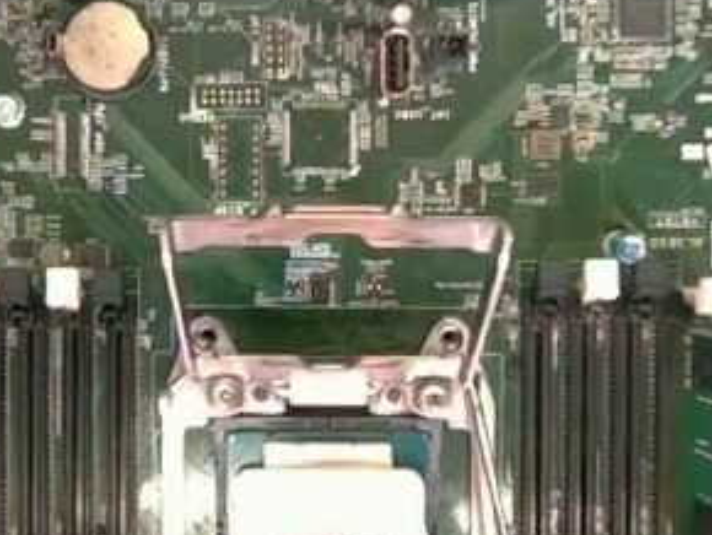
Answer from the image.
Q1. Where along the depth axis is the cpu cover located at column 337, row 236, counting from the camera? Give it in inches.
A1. 8.5 inches

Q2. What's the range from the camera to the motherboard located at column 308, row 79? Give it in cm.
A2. 22.1 centimetres

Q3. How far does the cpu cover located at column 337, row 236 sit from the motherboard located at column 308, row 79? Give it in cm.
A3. 3.7 centimetres

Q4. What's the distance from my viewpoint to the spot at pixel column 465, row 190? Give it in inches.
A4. 8.8 inches

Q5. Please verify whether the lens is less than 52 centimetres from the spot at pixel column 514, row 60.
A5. yes

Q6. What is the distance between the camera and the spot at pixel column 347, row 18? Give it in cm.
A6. 22.1 centimetres

